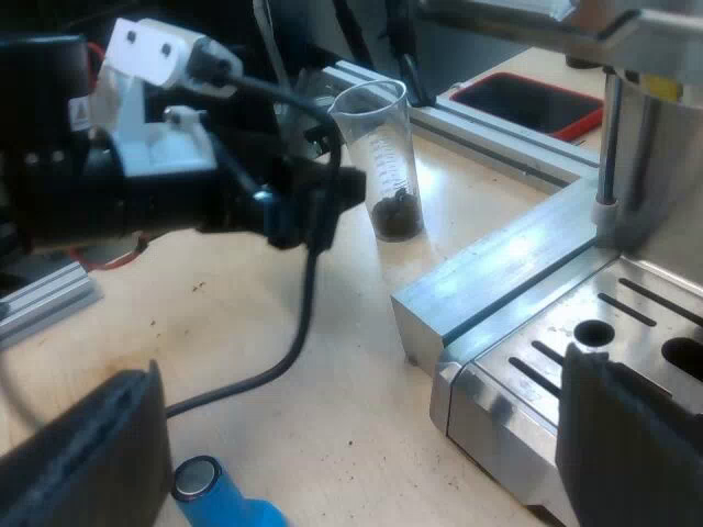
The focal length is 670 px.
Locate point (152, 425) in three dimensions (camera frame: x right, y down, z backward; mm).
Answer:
(-30, 22, -98)

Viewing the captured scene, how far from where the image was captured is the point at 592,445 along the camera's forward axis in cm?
9.8

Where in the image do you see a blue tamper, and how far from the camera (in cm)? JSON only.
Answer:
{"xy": [214, 494], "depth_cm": 29.5}

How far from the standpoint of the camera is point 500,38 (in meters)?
0.206

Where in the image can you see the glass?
[385, 155]

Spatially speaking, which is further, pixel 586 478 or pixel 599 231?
pixel 599 231

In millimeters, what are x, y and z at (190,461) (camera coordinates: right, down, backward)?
(-77, 84, -305)

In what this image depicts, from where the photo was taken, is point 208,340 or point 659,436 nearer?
point 659,436

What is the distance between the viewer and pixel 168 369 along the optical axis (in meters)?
0.466

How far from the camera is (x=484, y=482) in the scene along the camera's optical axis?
344mm

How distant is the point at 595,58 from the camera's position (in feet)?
0.590

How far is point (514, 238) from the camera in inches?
16.10

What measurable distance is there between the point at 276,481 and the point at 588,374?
11.89 inches

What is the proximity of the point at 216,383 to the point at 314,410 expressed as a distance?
0.254ft

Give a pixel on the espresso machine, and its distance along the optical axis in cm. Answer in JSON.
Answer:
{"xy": [516, 295], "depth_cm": 37.7}

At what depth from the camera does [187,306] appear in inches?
20.37

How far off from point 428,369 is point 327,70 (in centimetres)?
45.7

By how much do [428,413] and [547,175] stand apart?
23.9cm

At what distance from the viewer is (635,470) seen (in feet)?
0.286

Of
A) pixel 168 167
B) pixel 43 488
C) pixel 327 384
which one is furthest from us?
pixel 327 384
